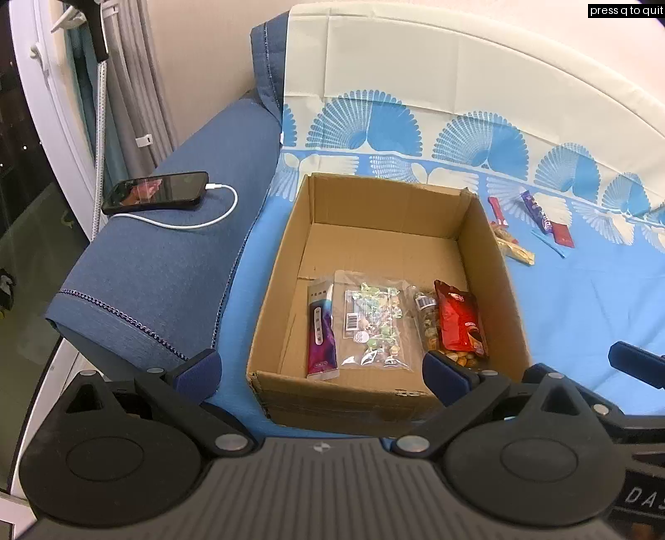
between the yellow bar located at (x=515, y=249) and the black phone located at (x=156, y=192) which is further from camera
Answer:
The yellow bar.
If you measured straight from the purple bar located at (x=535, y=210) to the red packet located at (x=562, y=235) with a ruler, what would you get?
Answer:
About 8.9 cm, straight-line.
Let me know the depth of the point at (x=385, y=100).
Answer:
The point at (x=385, y=100) sits about 61.8 cm away.
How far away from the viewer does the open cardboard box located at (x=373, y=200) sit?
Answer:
48.7 cm or so.
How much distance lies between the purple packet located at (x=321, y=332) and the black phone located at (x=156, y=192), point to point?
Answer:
~29.6 cm
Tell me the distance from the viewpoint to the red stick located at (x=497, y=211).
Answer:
Roughly 60.9 cm.
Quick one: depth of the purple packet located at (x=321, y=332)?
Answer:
I'd say 37.4 cm.
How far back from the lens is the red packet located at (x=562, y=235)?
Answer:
Roughly 55.6 cm.
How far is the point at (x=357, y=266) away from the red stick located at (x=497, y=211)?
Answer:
About 39.0 cm apart.
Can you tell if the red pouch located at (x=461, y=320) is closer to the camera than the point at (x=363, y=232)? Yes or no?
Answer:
Yes.
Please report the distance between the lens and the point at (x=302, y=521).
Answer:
That's 3.8 cm.
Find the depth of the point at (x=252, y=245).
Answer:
It's about 52.5 cm away.
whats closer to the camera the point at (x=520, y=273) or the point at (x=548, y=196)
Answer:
I'd say the point at (x=520, y=273).
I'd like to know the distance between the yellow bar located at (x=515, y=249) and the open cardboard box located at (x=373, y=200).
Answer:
Looks like 29.7 cm.
